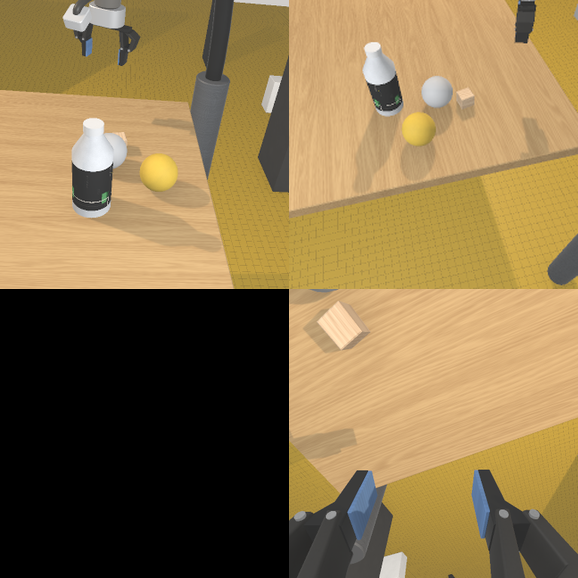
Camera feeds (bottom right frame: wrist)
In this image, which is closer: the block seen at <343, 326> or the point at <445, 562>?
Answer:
the block seen at <343, 326>
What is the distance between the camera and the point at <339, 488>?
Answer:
31.5 cm
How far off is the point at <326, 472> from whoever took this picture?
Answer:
29.8 cm
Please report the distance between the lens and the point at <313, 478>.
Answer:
140.8 cm
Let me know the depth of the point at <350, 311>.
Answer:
17.8 cm
